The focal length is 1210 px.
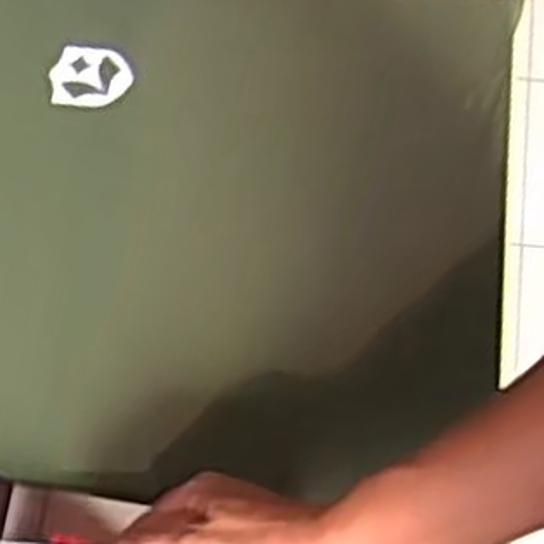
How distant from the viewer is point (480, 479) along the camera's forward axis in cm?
55.9

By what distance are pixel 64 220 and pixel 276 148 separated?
0.15 metres

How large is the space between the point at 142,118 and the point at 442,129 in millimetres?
208

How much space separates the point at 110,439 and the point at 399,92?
31.8cm

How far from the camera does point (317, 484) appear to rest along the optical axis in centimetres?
71.5

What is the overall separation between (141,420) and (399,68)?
1.029ft

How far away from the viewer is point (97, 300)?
2.607 feet

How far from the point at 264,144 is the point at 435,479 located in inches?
13.63

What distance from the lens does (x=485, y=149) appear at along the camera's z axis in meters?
0.84

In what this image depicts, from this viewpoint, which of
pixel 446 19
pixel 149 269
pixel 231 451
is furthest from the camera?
pixel 446 19

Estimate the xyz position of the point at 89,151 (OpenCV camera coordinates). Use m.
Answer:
(-0.127, -0.083, 0.845)

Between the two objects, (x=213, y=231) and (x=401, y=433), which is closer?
(x=401, y=433)

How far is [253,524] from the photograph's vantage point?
0.59 metres

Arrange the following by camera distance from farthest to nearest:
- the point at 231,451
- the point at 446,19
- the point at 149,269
1. the point at 446,19
2. the point at 149,269
3. the point at 231,451

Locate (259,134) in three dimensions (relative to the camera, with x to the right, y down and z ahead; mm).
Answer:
(-9, -95, 846)

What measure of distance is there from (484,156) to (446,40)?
0.10m

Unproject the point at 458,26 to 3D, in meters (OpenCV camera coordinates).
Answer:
(0.134, -0.175, 0.889)

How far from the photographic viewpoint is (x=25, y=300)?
2.598 feet

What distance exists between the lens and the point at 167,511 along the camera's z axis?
2.091ft

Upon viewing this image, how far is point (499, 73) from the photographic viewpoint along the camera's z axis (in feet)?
2.86

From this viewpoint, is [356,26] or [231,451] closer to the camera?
[231,451]

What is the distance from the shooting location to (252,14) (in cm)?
89.3

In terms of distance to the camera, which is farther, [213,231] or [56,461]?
[213,231]
